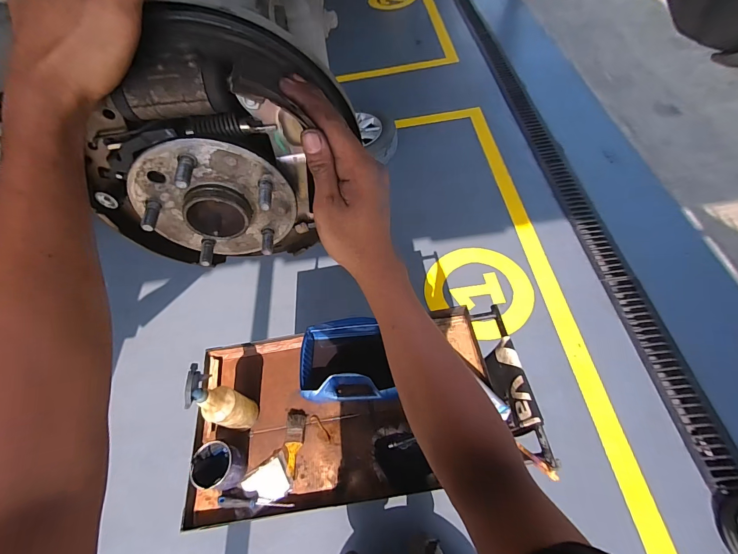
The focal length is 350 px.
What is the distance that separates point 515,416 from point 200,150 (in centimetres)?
95.7

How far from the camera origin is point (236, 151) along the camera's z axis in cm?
29.8

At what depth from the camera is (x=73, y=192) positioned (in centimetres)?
24.0

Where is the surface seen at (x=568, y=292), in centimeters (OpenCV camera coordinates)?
(128.4, 10.3, 223.8)

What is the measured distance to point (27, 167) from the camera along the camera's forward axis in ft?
0.718

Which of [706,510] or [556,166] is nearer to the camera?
[706,510]

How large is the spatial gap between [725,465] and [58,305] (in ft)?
7.972

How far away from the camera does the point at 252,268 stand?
2181 mm

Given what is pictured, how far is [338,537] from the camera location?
4.812 feet

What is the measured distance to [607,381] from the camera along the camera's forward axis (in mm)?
2000

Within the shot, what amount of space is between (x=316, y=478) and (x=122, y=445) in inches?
61.93

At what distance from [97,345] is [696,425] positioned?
247.1cm

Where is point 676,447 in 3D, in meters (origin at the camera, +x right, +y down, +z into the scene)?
(1.455, 0.804, 1.643)

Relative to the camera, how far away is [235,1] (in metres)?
0.522

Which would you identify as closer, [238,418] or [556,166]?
[238,418]

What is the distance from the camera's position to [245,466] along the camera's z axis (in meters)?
0.905

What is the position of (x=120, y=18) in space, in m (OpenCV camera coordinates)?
(-0.160, -0.167, 0.225)

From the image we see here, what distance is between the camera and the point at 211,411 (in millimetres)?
812

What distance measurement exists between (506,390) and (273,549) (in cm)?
124.2

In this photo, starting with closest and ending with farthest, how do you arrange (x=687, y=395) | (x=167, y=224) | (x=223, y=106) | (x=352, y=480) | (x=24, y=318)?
(x=24, y=318) < (x=223, y=106) < (x=167, y=224) < (x=352, y=480) < (x=687, y=395)

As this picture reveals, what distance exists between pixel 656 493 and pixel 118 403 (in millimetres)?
2852

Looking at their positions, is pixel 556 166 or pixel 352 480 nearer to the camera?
pixel 352 480

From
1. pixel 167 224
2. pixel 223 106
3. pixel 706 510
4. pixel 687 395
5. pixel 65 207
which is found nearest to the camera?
pixel 65 207
